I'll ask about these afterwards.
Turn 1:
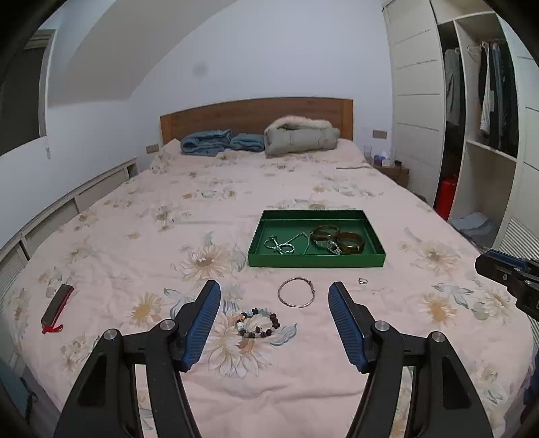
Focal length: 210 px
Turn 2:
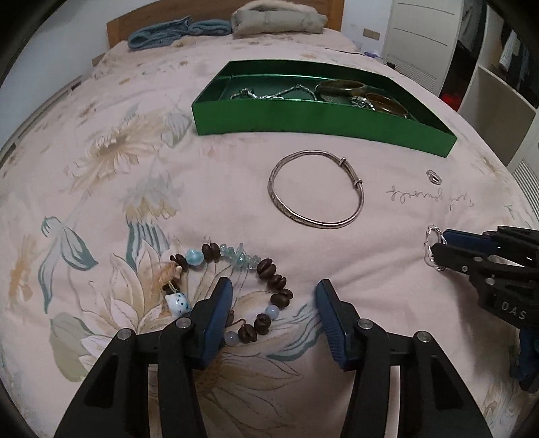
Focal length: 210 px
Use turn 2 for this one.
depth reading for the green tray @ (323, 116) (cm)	16.4
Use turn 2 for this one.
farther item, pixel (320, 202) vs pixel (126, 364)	pixel (320, 202)
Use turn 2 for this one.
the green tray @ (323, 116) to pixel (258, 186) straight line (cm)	9.5
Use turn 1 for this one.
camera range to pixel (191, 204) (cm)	75.2
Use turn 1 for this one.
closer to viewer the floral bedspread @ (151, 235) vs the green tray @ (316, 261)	green tray
